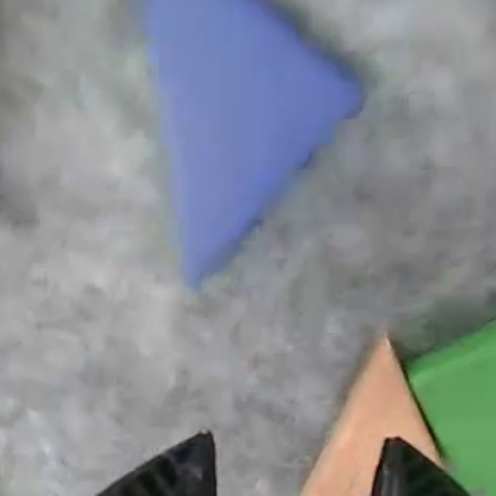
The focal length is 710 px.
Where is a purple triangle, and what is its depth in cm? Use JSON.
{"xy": [253, 101], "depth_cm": 12.3}
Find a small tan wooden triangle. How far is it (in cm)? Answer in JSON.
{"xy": [379, 412], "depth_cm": 14.8}
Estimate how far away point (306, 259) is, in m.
0.140
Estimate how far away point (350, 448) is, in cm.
15.2
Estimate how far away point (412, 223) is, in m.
0.136
